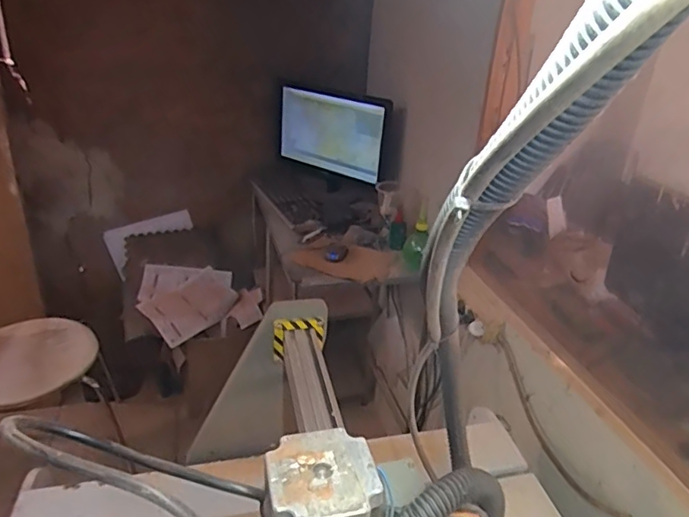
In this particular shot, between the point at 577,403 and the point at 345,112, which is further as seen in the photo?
the point at 345,112

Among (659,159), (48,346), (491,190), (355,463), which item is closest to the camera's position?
(491,190)

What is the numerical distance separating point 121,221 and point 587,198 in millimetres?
1779

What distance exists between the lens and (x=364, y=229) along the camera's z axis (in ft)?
4.910

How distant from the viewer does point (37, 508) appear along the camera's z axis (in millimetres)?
680

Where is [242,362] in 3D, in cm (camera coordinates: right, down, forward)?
(-13.8, 14.1, 72.8)

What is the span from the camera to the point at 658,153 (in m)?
2.046

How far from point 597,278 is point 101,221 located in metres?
1.570

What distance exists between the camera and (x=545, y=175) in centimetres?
219.5

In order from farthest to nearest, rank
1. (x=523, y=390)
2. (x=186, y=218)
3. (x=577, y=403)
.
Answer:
(x=186, y=218)
(x=523, y=390)
(x=577, y=403)

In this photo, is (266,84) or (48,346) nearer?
(48,346)

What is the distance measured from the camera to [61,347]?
1.509 meters

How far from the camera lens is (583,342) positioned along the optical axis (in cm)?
112.4

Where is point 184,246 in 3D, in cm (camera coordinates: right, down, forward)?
(-56.8, -4.2, 191.2)

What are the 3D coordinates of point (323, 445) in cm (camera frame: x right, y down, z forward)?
(-1.1, 10.2, 29.0)

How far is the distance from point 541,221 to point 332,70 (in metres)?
0.868

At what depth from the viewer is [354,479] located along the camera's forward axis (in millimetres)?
272

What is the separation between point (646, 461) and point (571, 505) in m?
0.193

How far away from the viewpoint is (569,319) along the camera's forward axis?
3.906 ft

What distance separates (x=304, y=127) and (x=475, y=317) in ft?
2.916

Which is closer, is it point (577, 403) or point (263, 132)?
point (577, 403)

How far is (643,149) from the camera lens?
2026mm

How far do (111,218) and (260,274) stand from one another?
1.809 ft
